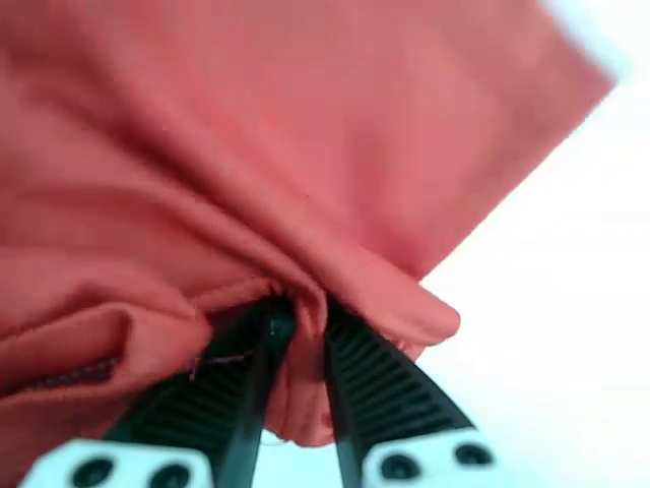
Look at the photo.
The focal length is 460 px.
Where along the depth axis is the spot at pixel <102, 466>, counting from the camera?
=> 7.1 centimetres
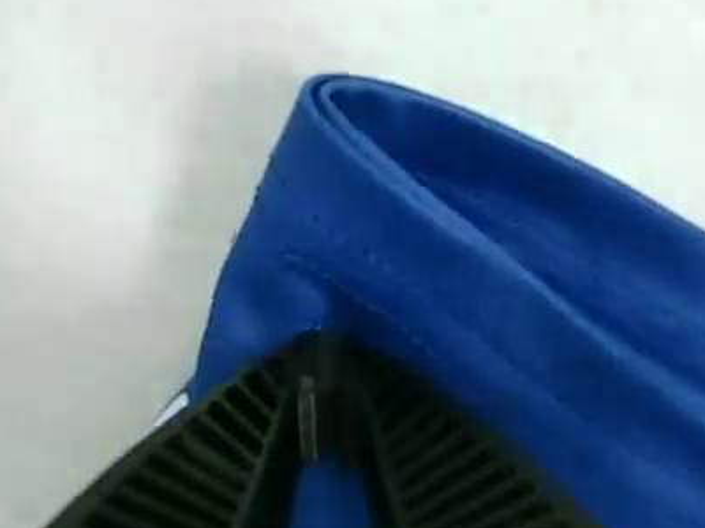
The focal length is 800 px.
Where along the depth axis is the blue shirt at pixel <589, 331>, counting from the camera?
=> 12.4 centimetres
